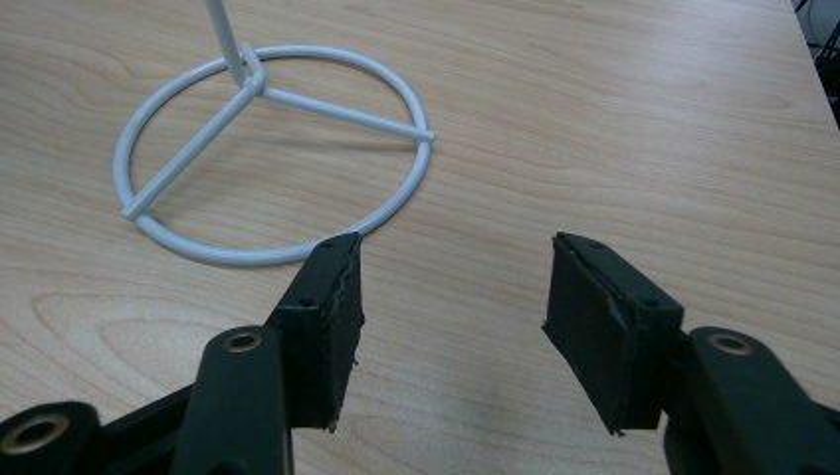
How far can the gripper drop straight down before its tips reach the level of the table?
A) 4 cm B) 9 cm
A) 4 cm
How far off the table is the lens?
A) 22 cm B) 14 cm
B) 14 cm
